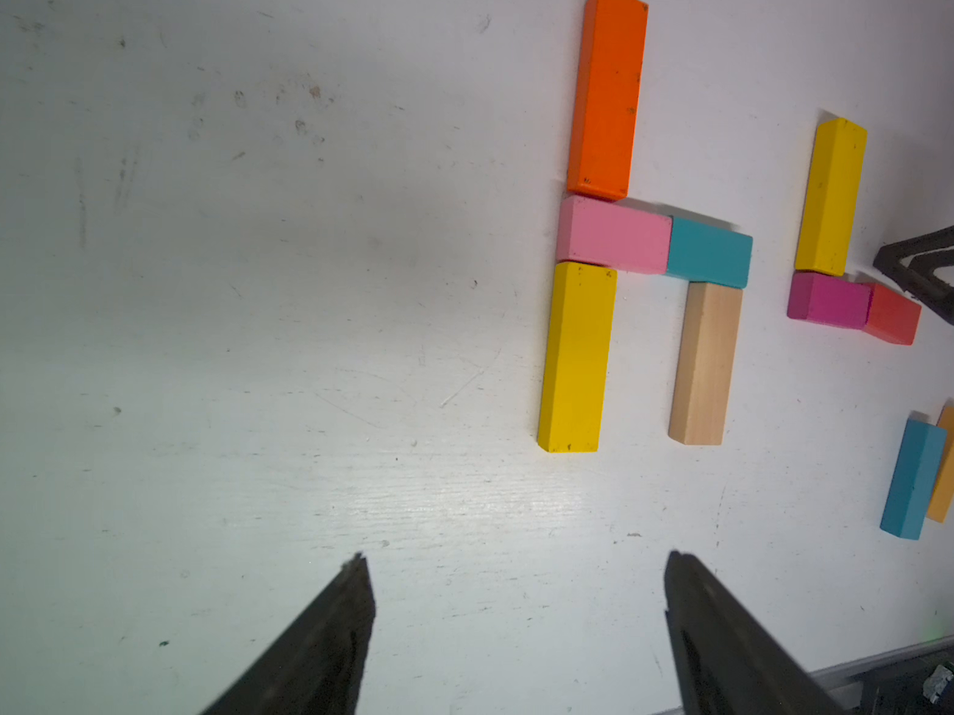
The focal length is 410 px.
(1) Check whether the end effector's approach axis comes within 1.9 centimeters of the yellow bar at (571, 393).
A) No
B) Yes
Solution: A) No
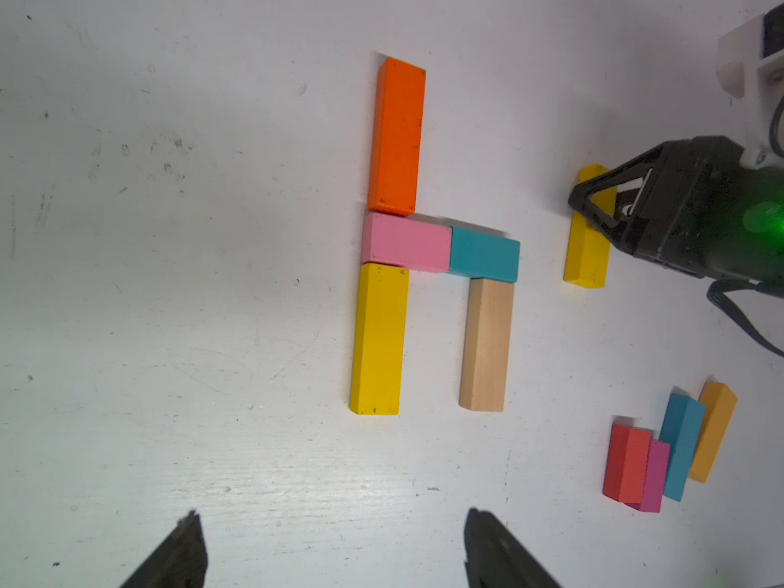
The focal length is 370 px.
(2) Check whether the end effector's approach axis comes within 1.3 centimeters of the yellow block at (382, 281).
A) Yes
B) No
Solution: B) No
